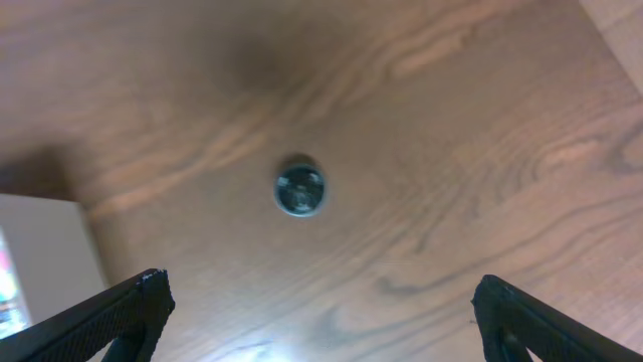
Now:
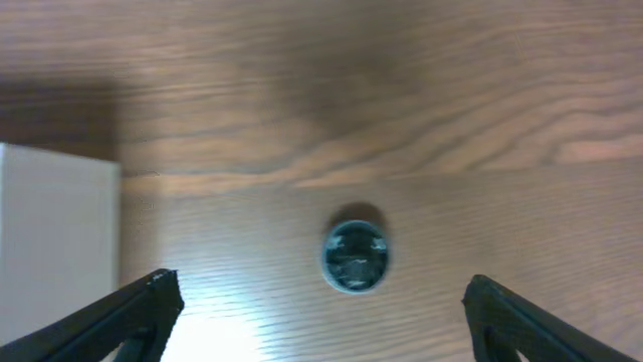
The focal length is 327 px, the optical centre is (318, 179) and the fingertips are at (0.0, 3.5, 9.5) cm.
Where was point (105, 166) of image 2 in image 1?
[70, 204]
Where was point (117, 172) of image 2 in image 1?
[79, 208]
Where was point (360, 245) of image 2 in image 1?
[301, 181]
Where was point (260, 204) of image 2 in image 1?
[198, 188]
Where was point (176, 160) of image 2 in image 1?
[119, 182]
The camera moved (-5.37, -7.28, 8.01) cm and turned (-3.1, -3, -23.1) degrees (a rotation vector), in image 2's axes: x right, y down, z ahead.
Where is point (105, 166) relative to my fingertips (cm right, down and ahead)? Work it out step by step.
In image 1: (70, 204)
Lens distortion: small
Corrected for the turn = (70, 204) rotated by (3.1, 3, 23.1) degrees = (107, 93)
Parallax in y = 93 - 166 = -73 px
Pixels from centre = 93 - 179 = -86 px
Depth = (focal length * move down - pixels from centre * move ahead) / parallax = (327 * (-7.28) - (-86) * 8.01) / (-73) = (-2380.56 - (-688.86)) / (-73) = -1691.7 / (-73) = 23.2 cm
Right of the camera = (x - centre x) * depth / focal length = (105 - 318) * 23.2 / 327 = -15.1 cm
Down from the camera = (y - centre y) * depth / focal length = (166 - 179) * 23.2 / 327 = -0.9 cm
Offset = (right, down, depth) - fingertips = (-15.1, -0.9, 23.2) - (0.0, 3.5, 9.5) = (-15.1, -4.4, 13.7) cm
Is that point where the fingertips would close? no
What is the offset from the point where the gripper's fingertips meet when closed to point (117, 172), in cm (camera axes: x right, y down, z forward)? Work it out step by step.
In image 1: (79, 208)
Lens distortion: small
Corrected for the turn = (79, 208) rotated by (3.1, 3, 23.1) degrees = (114, 100)
Parallax in y = 100 - 172 = -72 px
Pixels from centre = 100 - 179 = -79 px
Depth = (focal length * move down - pixels from centre * move ahead) / parallax = (327 * (-7.28) - (-79) * 8.01) / (-72) = (-2380.56 - (-632.79)) / (-72) = -1747.77 / (-72) = 24.3 cm
Right of the camera ~ -15.1 cm
Down from the camera ~ -0.5 cm
Offset = (right, down, depth) - fingertips = (-15.1, -0.5, 24.3) - (0.0, 3.5, 9.5) = (-15.1, -4.0, 14.8) cm
Is that point where the fingertips would close? no
